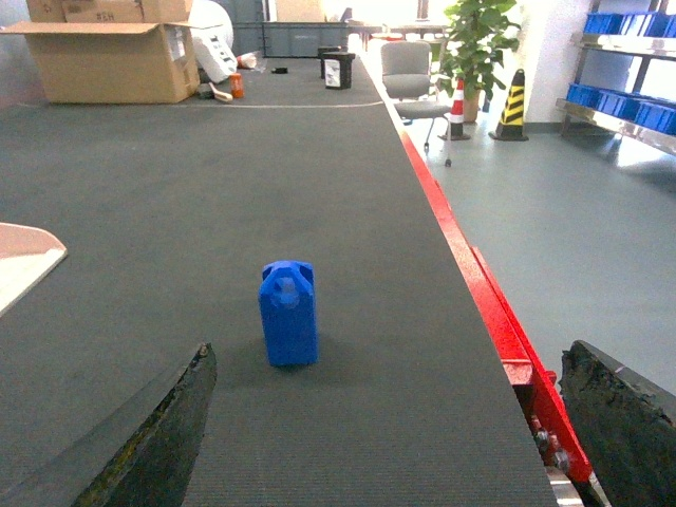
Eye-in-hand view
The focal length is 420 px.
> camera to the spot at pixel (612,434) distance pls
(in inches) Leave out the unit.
3.2
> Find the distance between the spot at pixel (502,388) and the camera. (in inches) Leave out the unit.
14.5
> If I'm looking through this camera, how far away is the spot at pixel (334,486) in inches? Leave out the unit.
11.6
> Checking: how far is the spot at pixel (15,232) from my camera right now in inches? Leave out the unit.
21.7
